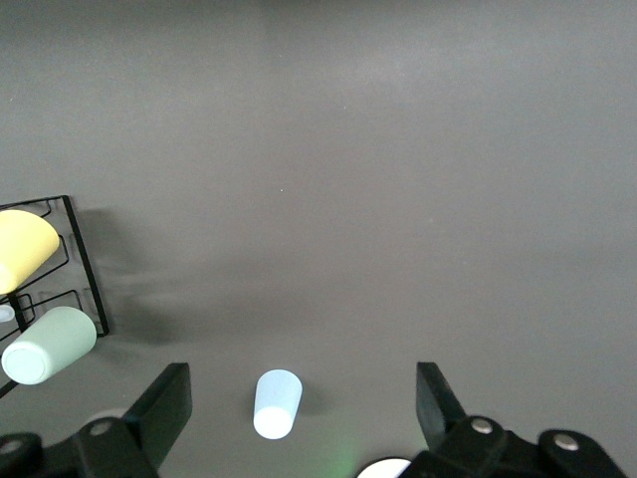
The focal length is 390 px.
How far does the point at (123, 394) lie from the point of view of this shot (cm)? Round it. 65 cm.
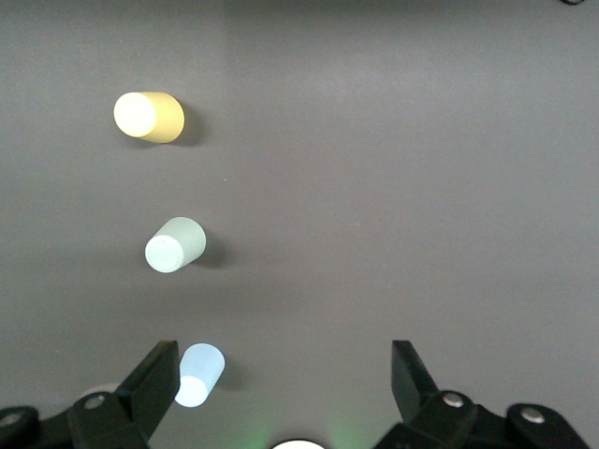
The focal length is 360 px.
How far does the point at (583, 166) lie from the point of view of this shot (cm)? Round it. 57 cm.
